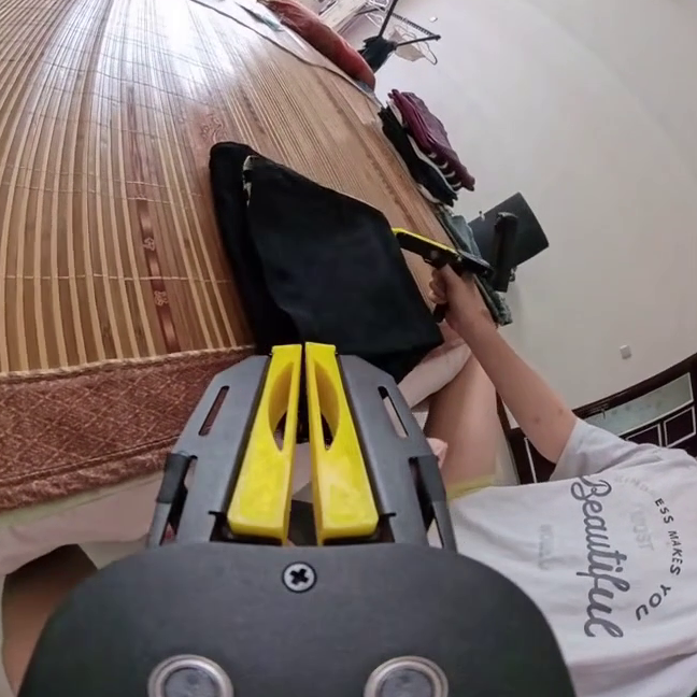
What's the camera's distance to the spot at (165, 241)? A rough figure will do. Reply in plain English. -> I'd estimate 260 mm.
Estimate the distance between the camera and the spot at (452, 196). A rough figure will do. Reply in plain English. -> Estimated at 1456 mm.
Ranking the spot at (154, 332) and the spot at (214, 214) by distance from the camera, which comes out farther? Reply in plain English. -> The farther one is the spot at (214, 214).
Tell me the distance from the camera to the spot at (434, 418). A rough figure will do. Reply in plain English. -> Maybe 920 mm.
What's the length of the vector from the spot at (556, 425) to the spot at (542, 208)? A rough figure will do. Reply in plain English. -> Roughly 3573 mm.
